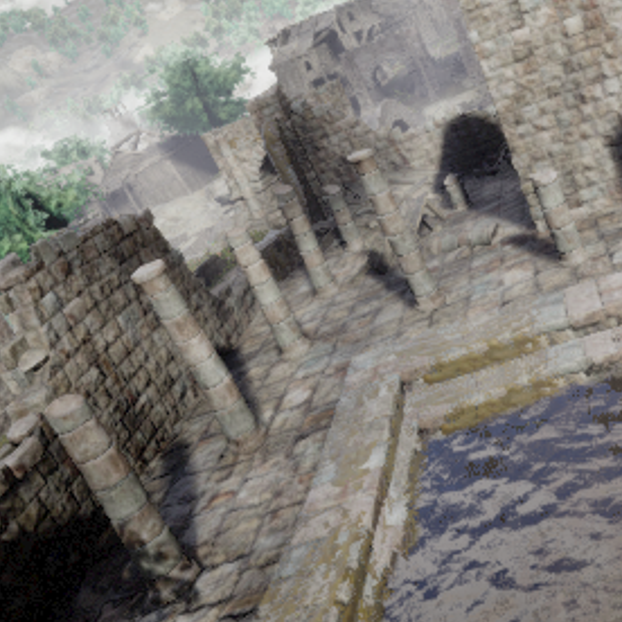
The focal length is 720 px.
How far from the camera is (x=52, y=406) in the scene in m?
11.2

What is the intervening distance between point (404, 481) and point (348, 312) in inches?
304

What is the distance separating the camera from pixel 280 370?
691 inches

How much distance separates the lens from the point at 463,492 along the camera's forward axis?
11.0 meters

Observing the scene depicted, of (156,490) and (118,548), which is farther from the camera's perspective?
(156,490)

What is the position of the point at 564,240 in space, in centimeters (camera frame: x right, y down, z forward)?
(555, -154, 1493)

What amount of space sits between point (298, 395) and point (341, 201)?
9.55 metres

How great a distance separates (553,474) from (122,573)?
7.30 m

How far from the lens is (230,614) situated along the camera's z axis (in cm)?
1094

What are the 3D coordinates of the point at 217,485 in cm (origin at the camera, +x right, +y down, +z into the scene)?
(-152, 310, 1426)

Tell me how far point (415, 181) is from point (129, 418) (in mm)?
14667

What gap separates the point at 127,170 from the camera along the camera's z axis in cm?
8309

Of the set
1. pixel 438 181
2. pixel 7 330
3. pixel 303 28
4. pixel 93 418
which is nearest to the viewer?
pixel 93 418

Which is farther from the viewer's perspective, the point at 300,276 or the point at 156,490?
the point at 300,276

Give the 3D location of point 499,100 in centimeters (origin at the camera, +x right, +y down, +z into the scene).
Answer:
(452, -508, 1641)

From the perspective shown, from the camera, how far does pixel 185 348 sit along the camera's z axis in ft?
46.7

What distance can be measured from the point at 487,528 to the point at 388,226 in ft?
24.8

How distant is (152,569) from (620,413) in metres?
7.27

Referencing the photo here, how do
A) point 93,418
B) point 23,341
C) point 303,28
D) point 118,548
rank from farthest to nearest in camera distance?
point 303,28
point 23,341
point 118,548
point 93,418

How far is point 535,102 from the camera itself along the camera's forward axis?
53.1 feet

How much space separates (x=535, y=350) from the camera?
13.0 meters

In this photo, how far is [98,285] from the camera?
16607 mm

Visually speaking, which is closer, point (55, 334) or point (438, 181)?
point (55, 334)
